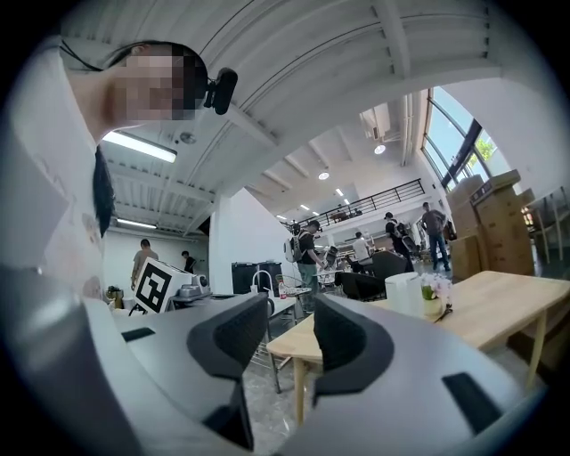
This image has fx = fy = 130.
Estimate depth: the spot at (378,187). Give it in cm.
567cm, roughly.

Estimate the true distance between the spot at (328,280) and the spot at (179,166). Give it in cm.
I get 340cm.

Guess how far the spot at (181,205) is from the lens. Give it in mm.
2922mm from the camera.

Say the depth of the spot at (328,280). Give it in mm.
2405mm, roughly.

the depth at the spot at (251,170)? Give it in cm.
203cm.

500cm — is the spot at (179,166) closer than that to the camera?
Yes

